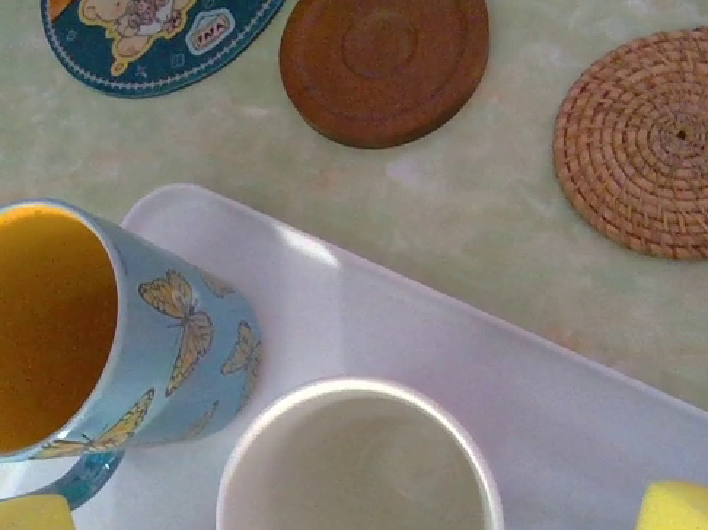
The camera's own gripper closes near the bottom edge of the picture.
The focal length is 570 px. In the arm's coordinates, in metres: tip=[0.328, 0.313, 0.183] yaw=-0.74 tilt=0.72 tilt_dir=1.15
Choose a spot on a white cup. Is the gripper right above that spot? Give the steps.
White cup: pixel (359, 513)
Where the gripper would land: (455, 464)
Error right in the picture: about -0.039 m
Error up in the picture: about -0.018 m
Picture right, in the arm's axes = (cos(yaw), sin(yaw)) = (cos(-0.74), sin(-0.74)) = (0.738, -0.674)
Picture up, in the arm's axes = (-sin(yaw), cos(yaw)) = (0.674, 0.738)
Move = error right * picture right + error up * picture up = -0.039 * (0.738, -0.674) + (-0.018) * (0.674, 0.738) = (-0.041, 0.013) m
New position = tip + move = (0.328, 0.313) + (-0.041, 0.013) = (0.287, 0.326) m
Length of the move = sqrt((-0.041)^2 + 0.013^2) = 0.043 m
Lined up (within 0.02 m)? 0.043 >= 0.02, so no
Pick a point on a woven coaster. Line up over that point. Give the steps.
Woven coaster: pixel (679, 140)
Where the gripper would land: (455, 464)
Error right in the picture: about 0.107 m
Error up in the picture: about 0.135 m
Picture right, in the arm's axes = (cos(yaw), sin(yaw)) = (cos(-0.74), sin(-0.74)) = (0.738, -0.674)
Picture up, in the arm's axes = (-sin(yaw), cos(yaw)) = (0.674, 0.738)
Move = error right * picture right + error up * picture up = 0.107 * (0.738, -0.674) + 0.135 * (0.674, 0.738) = (0.170, 0.028) m
New position = tip + move = (0.328, 0.313) + (0.170, 0.028) = (0.498, 0.341) m
Length of the move = sqrt(0.170^2 + 0.028^2) = 0.172 m
Lined up to begin with (within 0.02 m)? 0.172 >= 0.02, so no
